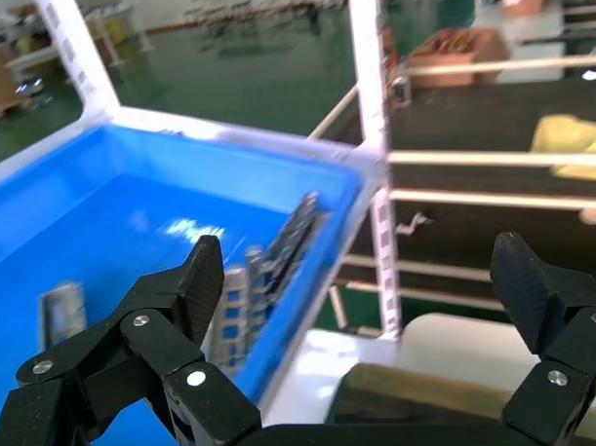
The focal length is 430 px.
From this vantage point, how far off is the spot at (x=29, y=330)?
Answer: roughly 42.0 cm
Quick sanity check: the spot at (x=51, y=434) more than 20 cm out from the camera? Write 1 for yes and 0 for no.
Answer: 0
How long would a straight line from the spot at (x=29, y=330) to the spot at (x=51, y=434) be?
Answer: roughly 40.4 cm
Does the spot at (x=17, y=270) or the spot at (x=590, y=248) sit farther from the camera?
Answer: the spot at (x=590, y=248)
